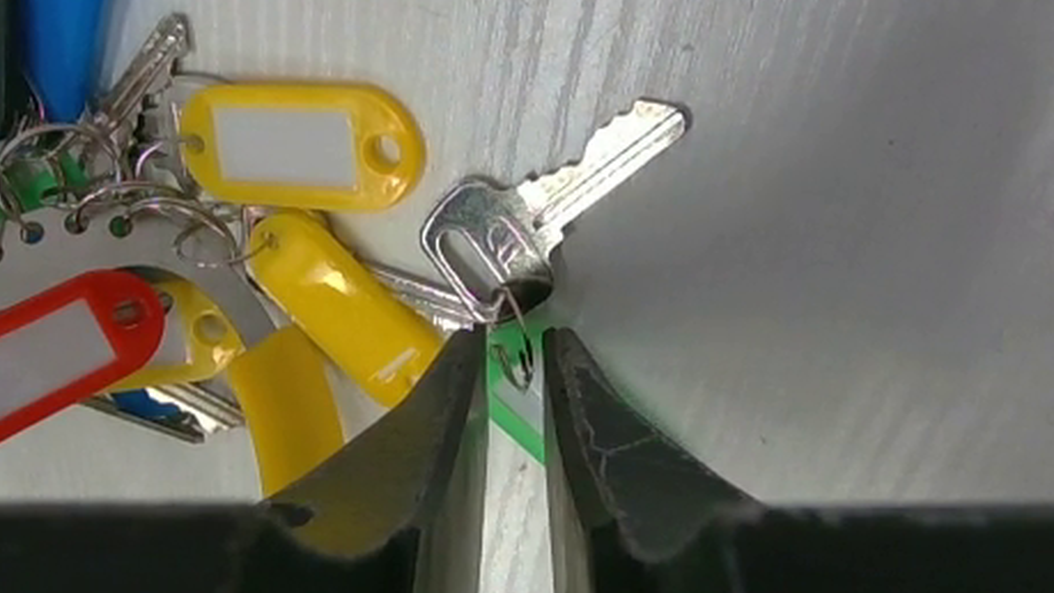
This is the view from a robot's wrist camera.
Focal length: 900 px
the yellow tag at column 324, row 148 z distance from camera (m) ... 0.156
